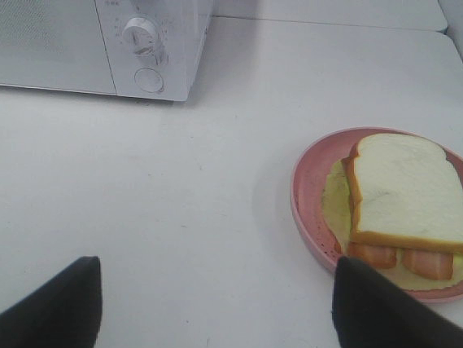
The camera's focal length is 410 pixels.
Question: From the tips of the fingers, how far forward along the approach axis is the round button at <148, 79>? (in centimeters) No need to be exact.
Answer: 41

Question: Looking at the image, how far left or right of the fingertips is the round button at <148, 79>? (in centimeters) No need to be exact.
Answer: left 8

Question: In which direction and by how much should the end effector translate sideways to align with the microwave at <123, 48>? (in centimeters) No need to be exact.
Answer: left 10

Question: Distance from the end of the fingers to the pink plate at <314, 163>, please. (in centimeters) No need to be exact.
Answer: 35

Question: Suppose you drive the end effector forward by 20cm. Would you still come up short of the microwave?
Answer: yes

Question: Does the hand have to go higher or lower in its camera image to point at the microwave?
Answer: up

